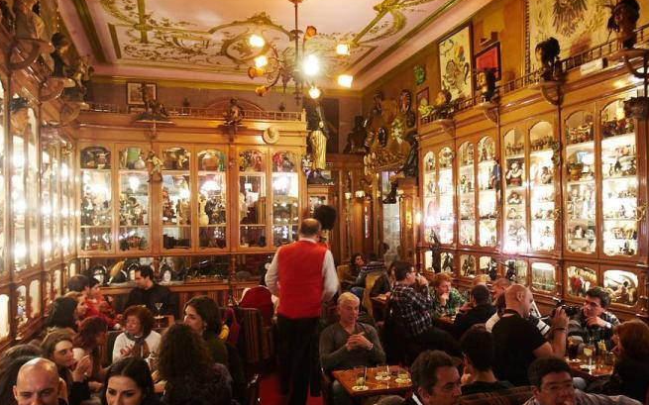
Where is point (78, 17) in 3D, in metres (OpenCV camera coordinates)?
(-3.81, -2.86, 8.67)

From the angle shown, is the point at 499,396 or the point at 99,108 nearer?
the point at 499,396

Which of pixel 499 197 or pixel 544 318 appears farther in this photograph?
pixel 499 197

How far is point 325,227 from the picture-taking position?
6.39 meters

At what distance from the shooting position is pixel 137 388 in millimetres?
2488

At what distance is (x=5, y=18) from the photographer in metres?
4.66

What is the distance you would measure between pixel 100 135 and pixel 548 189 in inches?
282

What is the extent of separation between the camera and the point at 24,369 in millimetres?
2353

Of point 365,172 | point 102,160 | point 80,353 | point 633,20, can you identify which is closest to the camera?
point 80,353

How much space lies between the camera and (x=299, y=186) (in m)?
10.3

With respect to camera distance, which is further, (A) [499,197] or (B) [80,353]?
(A) [499,197]

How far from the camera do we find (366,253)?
1367 centimetres

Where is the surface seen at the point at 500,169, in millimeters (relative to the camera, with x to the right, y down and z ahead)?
(2450, -449, 7518)

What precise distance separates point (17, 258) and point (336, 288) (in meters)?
3.04

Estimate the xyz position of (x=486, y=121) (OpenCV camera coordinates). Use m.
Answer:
(2.34, -1.17, 7.90)

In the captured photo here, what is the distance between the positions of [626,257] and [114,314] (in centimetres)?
606

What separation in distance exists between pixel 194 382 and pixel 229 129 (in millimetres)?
7096

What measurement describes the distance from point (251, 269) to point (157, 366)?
676cm

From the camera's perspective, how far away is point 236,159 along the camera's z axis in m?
9.94

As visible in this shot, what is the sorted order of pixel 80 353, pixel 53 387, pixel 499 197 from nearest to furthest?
1. pixel 53 387
2. pixel 80 353
3. pixel 499 197

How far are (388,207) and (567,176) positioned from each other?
22.0 ft

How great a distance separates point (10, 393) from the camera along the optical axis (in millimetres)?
3036

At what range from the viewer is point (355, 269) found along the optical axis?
12286 millimetres
